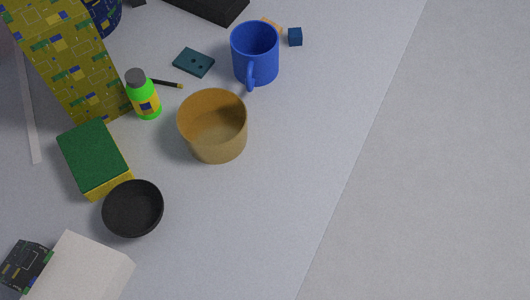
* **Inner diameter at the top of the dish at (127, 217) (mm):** 84 millimeters
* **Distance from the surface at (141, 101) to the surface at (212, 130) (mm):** 118 millimeters
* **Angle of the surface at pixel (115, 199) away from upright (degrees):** 22°
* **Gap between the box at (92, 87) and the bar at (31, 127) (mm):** 34 millimeters
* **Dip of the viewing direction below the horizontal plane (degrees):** 60°
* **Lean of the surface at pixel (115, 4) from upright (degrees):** 8°
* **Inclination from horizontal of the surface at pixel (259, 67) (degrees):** 90°
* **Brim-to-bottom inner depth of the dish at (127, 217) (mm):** 31 millimeters
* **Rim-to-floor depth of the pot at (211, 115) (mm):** 53 millimeters
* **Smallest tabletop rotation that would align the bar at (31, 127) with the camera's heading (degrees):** 20°
